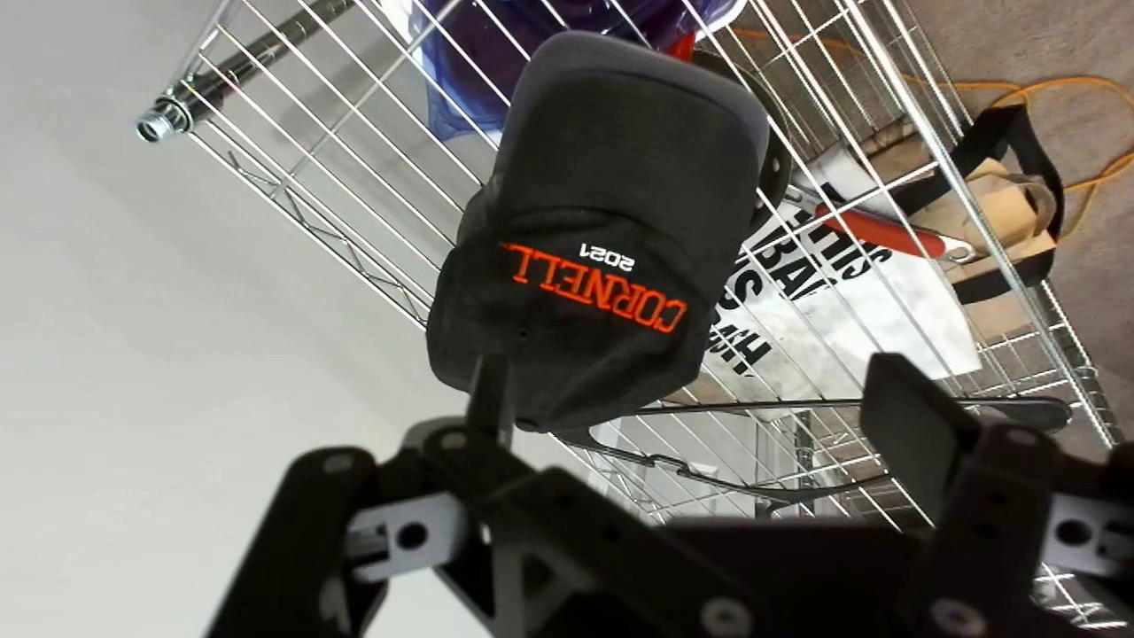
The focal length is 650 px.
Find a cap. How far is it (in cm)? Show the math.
Position in the image: (602, 222)
Opposite edges: (530, 430), (666, 57)
Apparent size = sqrt((666 - 530)^2 + (430 - 57)^2) = 397 px
Actual size ≈ 22.6 cm
Depth = focal length * actual size / apparent size = 650 * 22.6 / 397 = 37.0 cm
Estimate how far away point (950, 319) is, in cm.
76.6
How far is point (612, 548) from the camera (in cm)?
8.3
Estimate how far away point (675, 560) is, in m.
0.077
